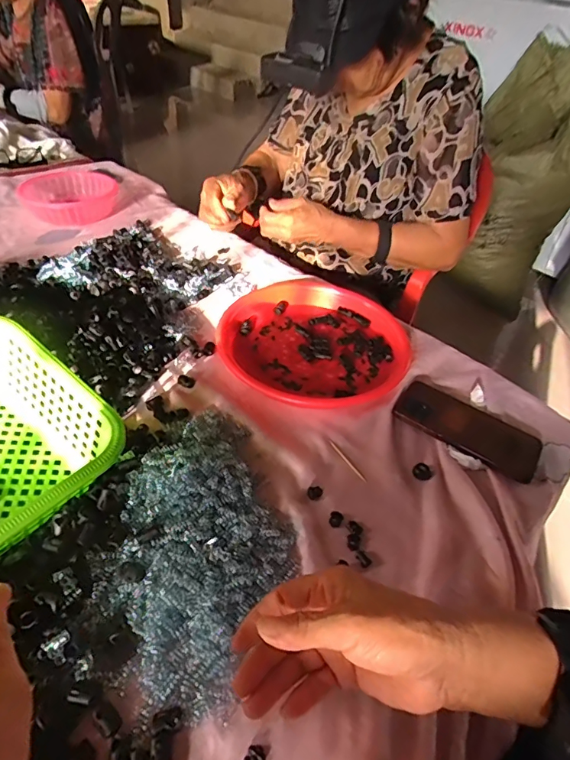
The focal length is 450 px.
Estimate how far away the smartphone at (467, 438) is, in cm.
53.8
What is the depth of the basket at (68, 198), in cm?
88.1
